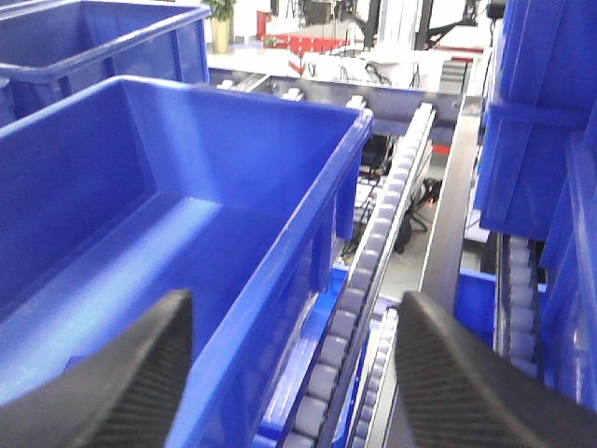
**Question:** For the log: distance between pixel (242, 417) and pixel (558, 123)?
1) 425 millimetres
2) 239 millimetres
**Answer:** 1) 425 millimetres

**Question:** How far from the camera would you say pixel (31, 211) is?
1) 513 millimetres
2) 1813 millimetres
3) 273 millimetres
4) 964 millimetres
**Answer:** 1) 513 millimetres

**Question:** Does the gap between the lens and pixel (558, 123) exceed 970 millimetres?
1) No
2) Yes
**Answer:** 1) No

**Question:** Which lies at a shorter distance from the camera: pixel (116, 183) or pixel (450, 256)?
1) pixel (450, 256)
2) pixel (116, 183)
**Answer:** 1) pixel (450, 256)

